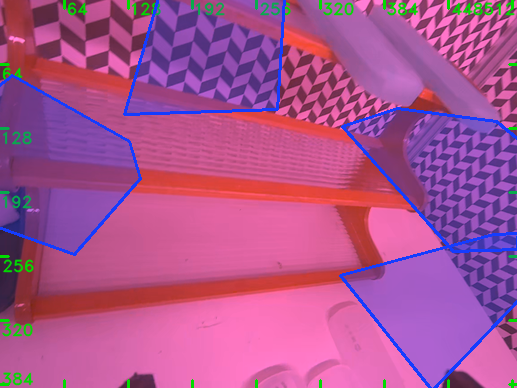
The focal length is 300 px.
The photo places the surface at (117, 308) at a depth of 33.1 cm.
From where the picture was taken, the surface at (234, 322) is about 38.7 cm away.
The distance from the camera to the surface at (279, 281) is 42.4 cm.
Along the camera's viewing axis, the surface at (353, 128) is 69.0 cm out.
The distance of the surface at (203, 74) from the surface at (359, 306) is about 42.1 cm.
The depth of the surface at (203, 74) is 48.3 cm.
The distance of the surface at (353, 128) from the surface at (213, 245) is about 43.7 cm.
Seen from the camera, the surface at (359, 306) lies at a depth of 46.8 cm.
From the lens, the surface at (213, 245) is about 43.5 cm away.
